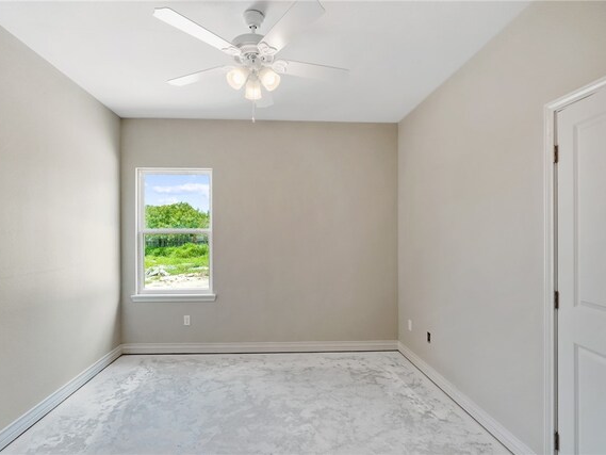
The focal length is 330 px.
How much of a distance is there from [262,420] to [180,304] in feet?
5.95

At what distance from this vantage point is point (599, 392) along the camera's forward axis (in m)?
1.60

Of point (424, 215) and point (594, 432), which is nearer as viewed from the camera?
point (594, 432)

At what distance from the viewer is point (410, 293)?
3.65 meters

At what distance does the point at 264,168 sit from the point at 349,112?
1.12 metres

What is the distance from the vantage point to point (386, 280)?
13.0 feet

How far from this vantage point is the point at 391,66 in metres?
2.62

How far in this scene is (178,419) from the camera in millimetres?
2397

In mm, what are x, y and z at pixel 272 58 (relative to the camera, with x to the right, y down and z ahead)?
(-179, -968, 1900)

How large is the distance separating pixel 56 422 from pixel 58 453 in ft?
1.28

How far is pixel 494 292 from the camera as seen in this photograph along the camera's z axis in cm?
229

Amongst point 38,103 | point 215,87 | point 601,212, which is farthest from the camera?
point 215,87

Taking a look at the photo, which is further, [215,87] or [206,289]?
[206,289]

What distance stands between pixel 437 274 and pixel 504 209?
1033 mm

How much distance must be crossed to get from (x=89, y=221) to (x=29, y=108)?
112 centimetres

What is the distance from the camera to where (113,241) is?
11.6ft

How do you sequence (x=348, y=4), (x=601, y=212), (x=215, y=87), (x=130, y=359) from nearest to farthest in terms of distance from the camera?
(x=601, y=212) < (x=348, y=4) < (x=215, y=87) < (x=130, y=359)

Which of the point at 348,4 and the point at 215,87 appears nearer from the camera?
the point at 348,4

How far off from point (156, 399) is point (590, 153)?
327cm

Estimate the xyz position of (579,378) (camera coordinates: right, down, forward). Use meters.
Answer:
(1.36, 0.75, 1.70)

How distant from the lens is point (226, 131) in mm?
3807

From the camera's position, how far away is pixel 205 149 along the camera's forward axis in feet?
12.4

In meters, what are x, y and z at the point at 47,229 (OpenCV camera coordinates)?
(-1.95, 0.02, 2.47)
